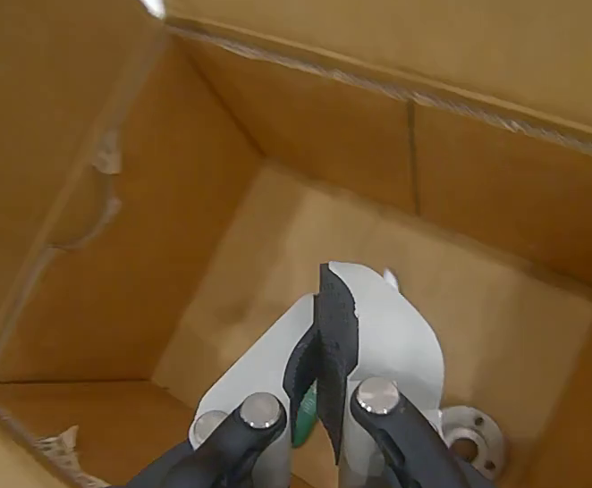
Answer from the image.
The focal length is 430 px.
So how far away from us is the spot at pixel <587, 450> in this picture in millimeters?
182 mm
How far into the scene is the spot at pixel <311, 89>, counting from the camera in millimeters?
236 mm
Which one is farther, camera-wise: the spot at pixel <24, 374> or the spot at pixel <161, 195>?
the spot at pixel <161, 195>
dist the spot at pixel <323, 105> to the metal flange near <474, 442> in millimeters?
232 mm
